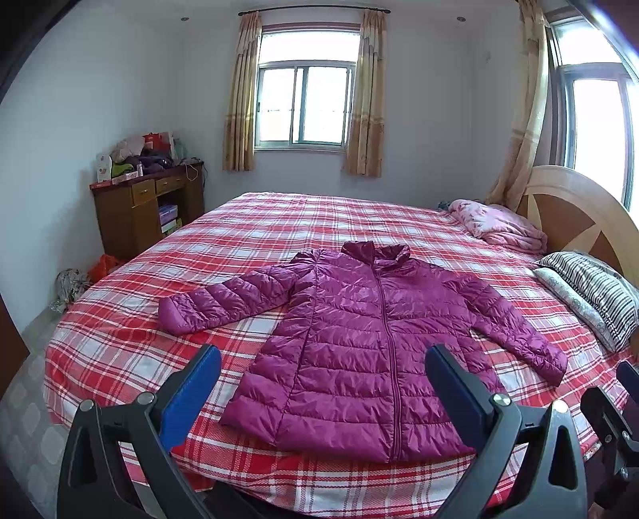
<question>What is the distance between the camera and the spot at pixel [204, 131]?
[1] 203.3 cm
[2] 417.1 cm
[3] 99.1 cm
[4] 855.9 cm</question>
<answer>[1]</answer>
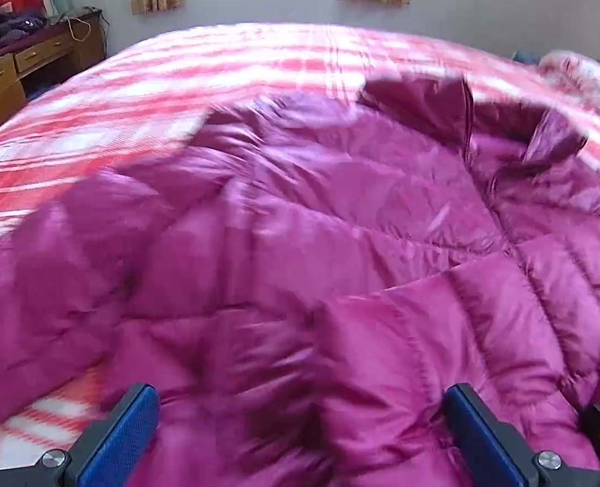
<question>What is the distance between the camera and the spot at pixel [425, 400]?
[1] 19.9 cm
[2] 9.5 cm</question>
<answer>[2]</answer>
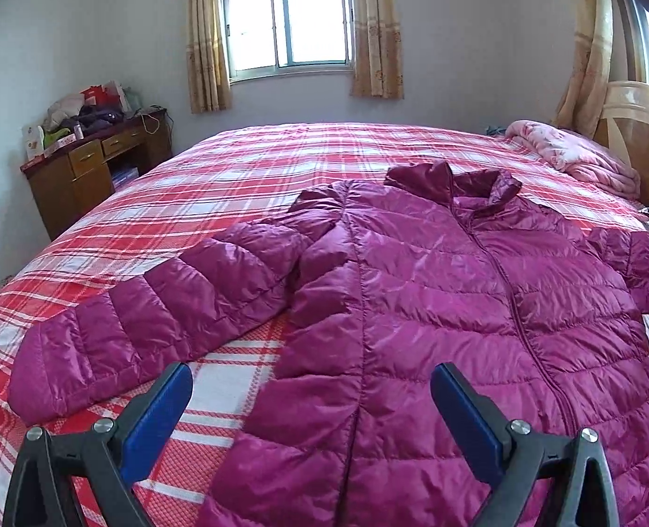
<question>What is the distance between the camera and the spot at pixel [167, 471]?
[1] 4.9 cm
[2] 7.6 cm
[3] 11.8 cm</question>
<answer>[3]</answer>
